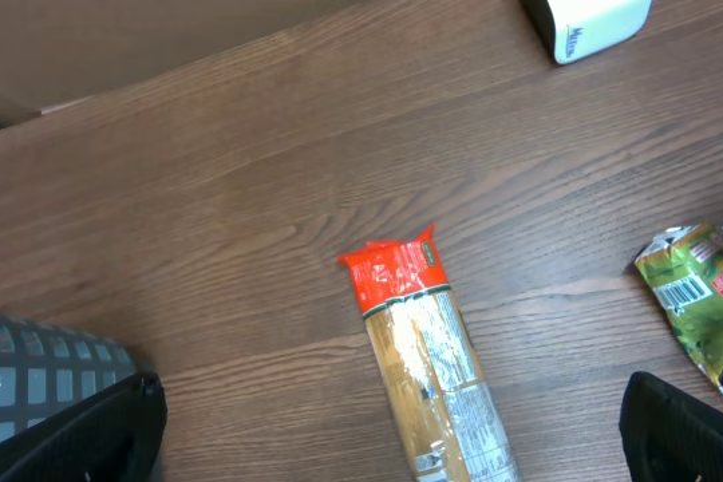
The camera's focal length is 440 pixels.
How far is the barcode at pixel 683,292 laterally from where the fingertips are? right by 21.8 cm
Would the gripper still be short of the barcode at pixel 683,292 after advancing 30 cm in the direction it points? no
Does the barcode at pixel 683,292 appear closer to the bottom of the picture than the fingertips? no
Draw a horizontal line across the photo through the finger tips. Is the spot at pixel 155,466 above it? no
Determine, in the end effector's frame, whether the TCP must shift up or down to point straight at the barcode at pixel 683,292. down
